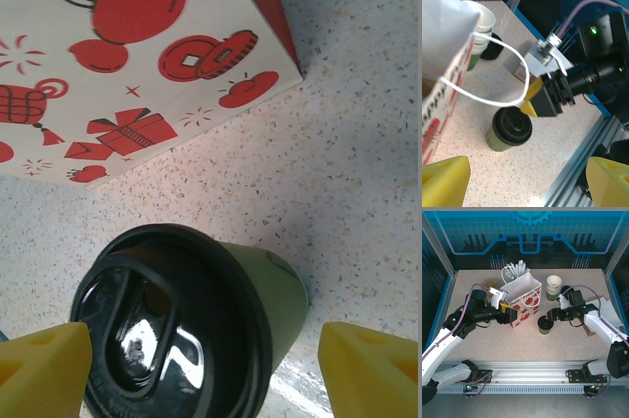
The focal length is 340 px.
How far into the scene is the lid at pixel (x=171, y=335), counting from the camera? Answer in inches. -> 4.4
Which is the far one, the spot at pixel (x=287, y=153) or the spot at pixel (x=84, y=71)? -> spot at pixel (x=287, y=153)
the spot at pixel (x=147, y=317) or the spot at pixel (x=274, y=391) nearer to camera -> spot at pixel (x=147, y=317)
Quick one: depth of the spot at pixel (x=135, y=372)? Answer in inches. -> 4.8
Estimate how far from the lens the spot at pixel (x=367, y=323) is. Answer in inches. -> 7.5
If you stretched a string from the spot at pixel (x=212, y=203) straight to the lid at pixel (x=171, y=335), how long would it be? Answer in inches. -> 5.7
